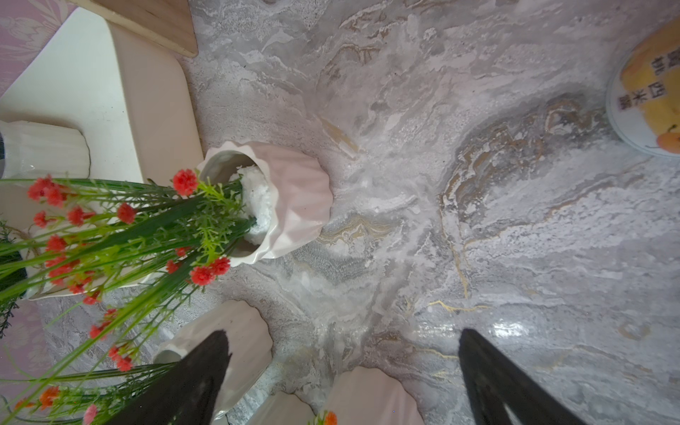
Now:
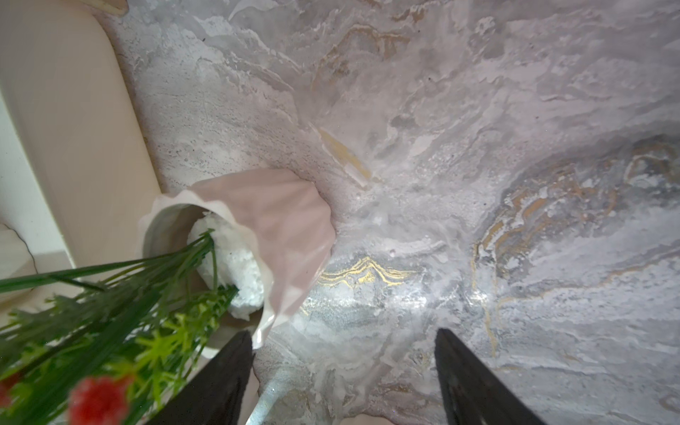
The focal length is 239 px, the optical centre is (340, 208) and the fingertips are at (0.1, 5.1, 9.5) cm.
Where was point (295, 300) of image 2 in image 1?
[296, 225]
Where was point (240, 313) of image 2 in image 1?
[257, 240]
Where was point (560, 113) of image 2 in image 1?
[489, 86]
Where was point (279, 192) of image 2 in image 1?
[290, 154]
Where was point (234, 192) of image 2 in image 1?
[257, 146]
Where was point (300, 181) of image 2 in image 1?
[307, 155]
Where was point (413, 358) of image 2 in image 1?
[399, 305]
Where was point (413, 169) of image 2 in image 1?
[388, 140]
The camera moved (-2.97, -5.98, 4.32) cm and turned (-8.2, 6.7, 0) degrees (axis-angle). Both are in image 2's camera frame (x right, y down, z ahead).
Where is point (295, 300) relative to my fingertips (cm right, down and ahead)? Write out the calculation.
Match in image 1: (296, 225)
Lens distortion: small
Corrected for the turn = (296, 225) rotated by (8.2, -6.7, 0) degrees = (266, 191)
Disparity in y = 191 - 300 = -109 px
Pixels from centre = 191 - 208 = -17 px
Depth = (focal length * move down - pixels from centre * move ahead) / disparity = (239 * (-5.98) - (-17) * 4.32) / (-109) = (-1429.22 - (-73.44)) / (-109) = -1355.78 / (-109) = 12.4 cm
Right of the camera ~ -2.3 cm
Down from the camera ~ 4.5 cm
Offset = (right, down, depth) - fingertips = (-2.3, 4.5, 12.4) - (0.1, 5.1, 9.5) = (-2.4, -0.6, 2.9) cm
Would the fingertips close on that exact spot? no
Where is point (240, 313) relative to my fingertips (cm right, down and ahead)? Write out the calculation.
Match in image 1: (257, 240)
Lens distortion: small
Corrected for the turn = (257, 240) rotated by (8.2, -6.7, 0) degrees = (225, 206)
Disparity in y = 206 - 313 = -107 px
Pixels from centre = 206 - 208 = -2 px
Depth = (focal length * move down - pixels from centre * move ahead) / disparity = (239 * (-5.98) - (-2) * 4.32) / (-107) = (-1429.22 - (-8.64)) / (-107) = -1420.58 / (-107) = 13.3 cm
Right of the camera ~ -5.6 cm
Down from the camera ~ 5.4 cm
Offset = (right, down, depth) - fingertips = (-5.6, 5.4, 13.3) - (0.1, 5.1, 9.5) = (-5.7, 0.3, 3.8) cm
Would the fingertips close on that exact spot? no
